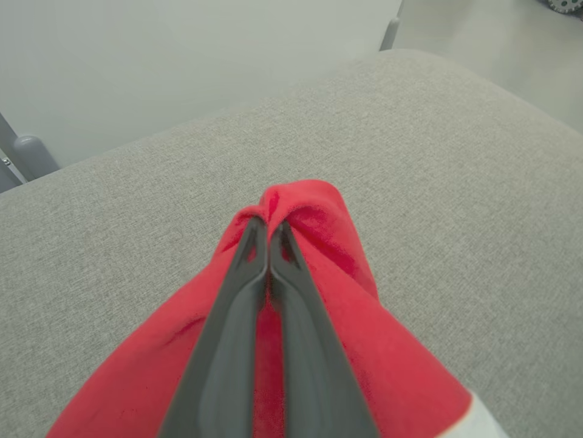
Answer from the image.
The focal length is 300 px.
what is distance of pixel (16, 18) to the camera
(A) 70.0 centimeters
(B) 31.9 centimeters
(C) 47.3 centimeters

B

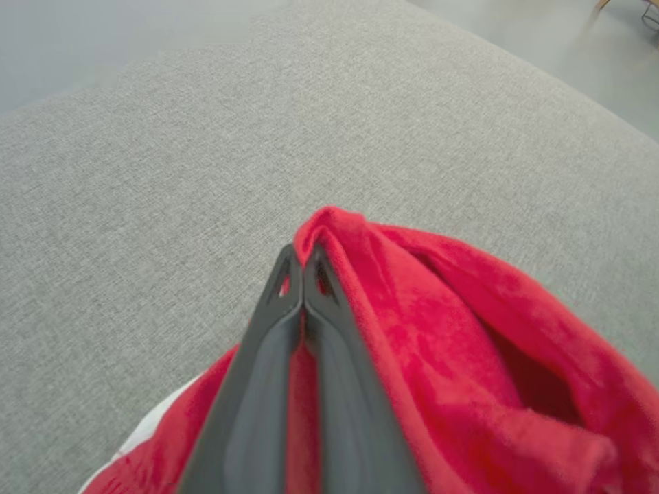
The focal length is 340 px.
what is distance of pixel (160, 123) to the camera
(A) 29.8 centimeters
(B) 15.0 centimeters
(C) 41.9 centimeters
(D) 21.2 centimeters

D

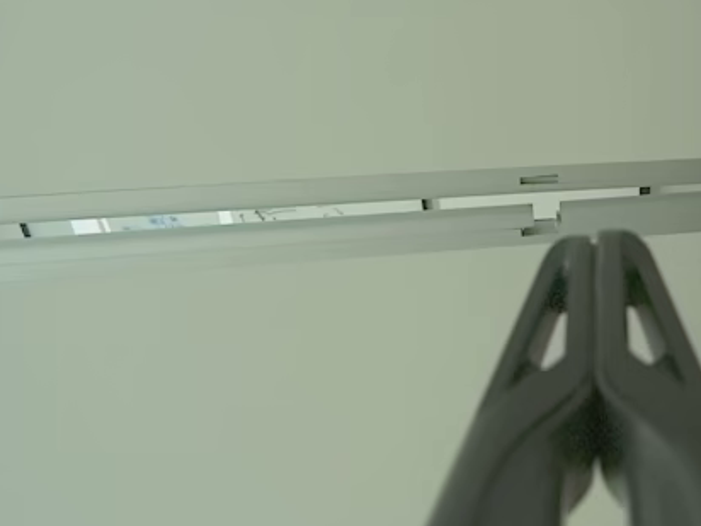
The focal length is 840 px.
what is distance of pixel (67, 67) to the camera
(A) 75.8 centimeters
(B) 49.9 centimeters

A

